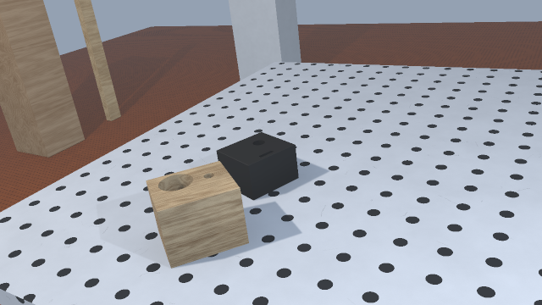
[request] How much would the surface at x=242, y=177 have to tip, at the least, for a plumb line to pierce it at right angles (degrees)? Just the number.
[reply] 90
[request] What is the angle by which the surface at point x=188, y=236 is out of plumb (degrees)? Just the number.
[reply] 0
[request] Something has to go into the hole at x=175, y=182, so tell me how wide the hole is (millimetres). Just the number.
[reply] 38
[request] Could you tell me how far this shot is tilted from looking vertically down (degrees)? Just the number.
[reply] 66
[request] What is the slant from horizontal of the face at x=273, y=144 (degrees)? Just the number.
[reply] 0
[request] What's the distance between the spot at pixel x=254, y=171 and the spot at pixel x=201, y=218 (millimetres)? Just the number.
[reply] 122
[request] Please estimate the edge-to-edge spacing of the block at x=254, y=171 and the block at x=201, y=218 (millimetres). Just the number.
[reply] 35
